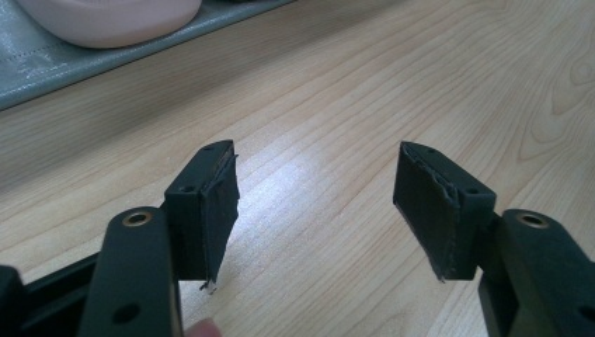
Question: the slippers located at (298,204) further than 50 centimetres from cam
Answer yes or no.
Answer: No slippers in view, so I can't say.

Question: Estimate the distance that separates point (138,35) and point (382,101). Roughly is fine.
Answer: Going straight from point (138,35) to point (382,101) covers 15 centimetres.

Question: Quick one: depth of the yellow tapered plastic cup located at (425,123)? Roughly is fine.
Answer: I'd need a view that shows the yellow tapered plastic cup, and this one doesn't.

Question: Locate the table with one point.
Answer: (423,84)

